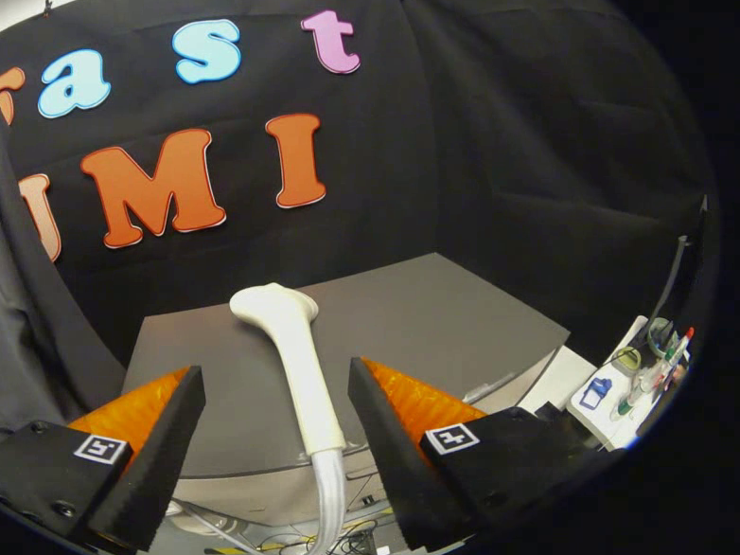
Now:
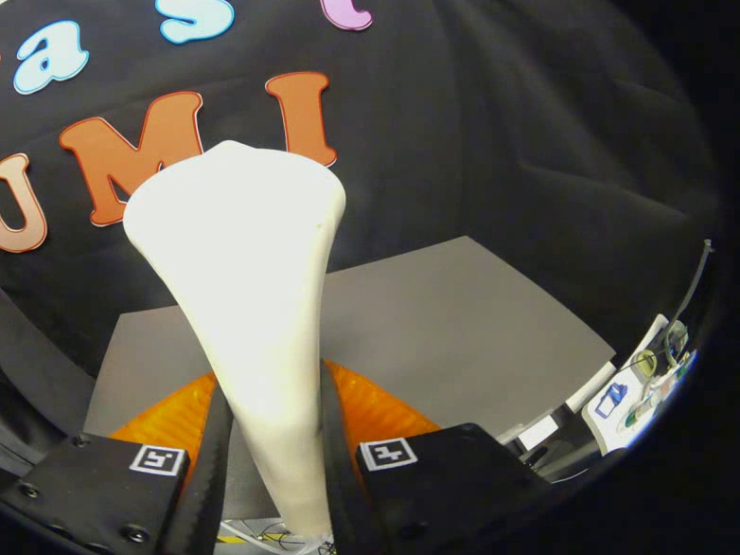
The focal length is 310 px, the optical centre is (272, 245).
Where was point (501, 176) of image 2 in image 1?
[475, 202]
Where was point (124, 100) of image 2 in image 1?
[142, 133]
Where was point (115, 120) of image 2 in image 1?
[133, 151]
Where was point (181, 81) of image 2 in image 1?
[193, 119]
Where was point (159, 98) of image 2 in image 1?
[173, 133]
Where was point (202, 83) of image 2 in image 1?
[212, 122]
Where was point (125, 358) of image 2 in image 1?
[154, 348]
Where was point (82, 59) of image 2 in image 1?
[105, 90]
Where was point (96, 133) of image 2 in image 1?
[115, 161]
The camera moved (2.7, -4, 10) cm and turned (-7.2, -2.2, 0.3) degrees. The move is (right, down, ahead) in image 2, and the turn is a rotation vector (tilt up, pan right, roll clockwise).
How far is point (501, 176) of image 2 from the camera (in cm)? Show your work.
Match in image 1: (475, 202)
Lens distortion: too large to triangulate
Depth ≈ 81.7 cm
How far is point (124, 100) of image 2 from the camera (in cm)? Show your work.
Match in image 1: (142, 133)
Lens distortion: too large to triangulate
Depth ≈ 63.4 cm
